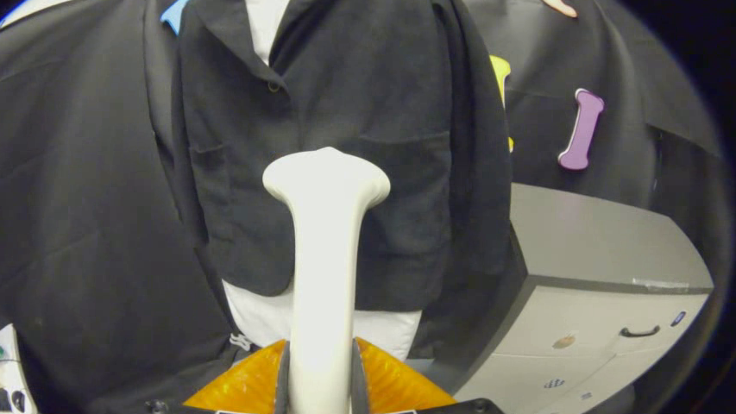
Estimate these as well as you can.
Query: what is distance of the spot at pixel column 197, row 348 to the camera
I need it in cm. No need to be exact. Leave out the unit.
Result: 94
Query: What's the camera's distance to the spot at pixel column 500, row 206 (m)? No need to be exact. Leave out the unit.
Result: 0.30
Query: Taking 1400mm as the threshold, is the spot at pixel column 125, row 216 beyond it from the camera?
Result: No
